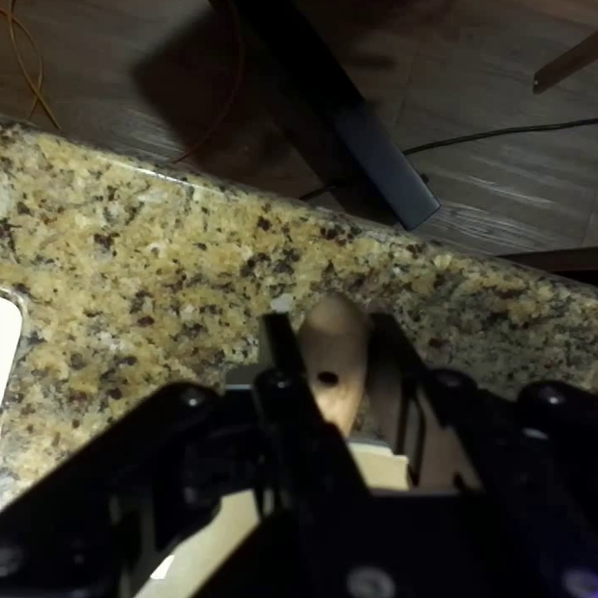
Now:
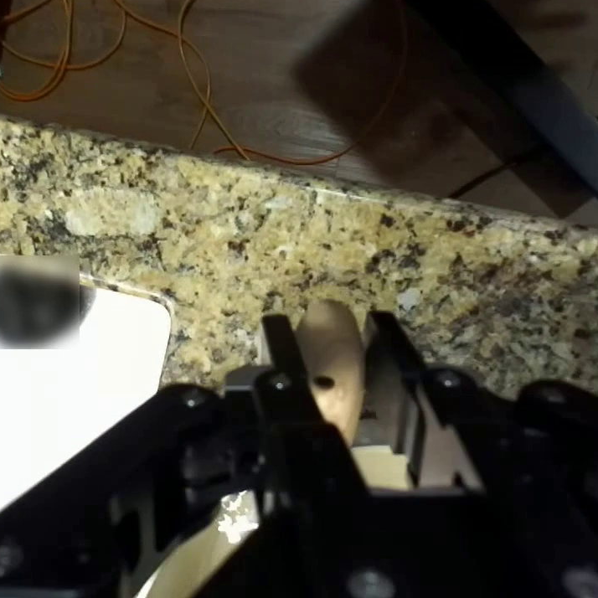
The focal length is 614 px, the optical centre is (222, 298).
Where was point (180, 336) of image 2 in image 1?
[33, 338]
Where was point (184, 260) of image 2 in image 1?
[42, 251]
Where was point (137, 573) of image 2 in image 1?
on the gripper
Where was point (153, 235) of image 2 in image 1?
[5, 221]
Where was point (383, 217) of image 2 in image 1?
[260, 220]
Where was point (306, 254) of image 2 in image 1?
[180, 253]
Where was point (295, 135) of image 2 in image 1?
[130, 136]
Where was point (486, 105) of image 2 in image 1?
[311, 130]
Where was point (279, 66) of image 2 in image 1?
[117, 64]
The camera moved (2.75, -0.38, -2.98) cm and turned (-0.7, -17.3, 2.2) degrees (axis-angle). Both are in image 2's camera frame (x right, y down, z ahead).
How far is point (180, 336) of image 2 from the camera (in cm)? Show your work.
In image 1: (33, 338)
Lens distortion: small
Without the rotation = (33, 338) rotated by (0.7, 17.3, -2.2) degrees = (226, 332)
Parallax in x = 226 - 180 = 46 px
Pixels from centre = 226 - 222 = 4 px
Depth = (focal length * move right - pixels from centre * move ahead) / parallax = (614 * 2.75 - 4 * (-2.98)) / 46 = (1688.5 - (-11.92)) / 46 = 1700.42 / 46 = 37.0 cm
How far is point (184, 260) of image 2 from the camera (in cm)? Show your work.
In image 1: (42, 251)
Lens distortion: small
Without the rotation = (42, 251) rotated by (0.7, 17.3, -2.2) degrees = (230, 249)
Parallax in x = 230 - 184 = 46 px
Pixels from centre = 230 - 222 = 8 px
Depth = (focal length * move right - pixels from centre * move ahead) / parallax = (614 * 2.75 - 8 * (-2.98)) / 46 = (1688.5 - (-23.84)) / 46 = 1712.34 / 46 = 37.2 cm
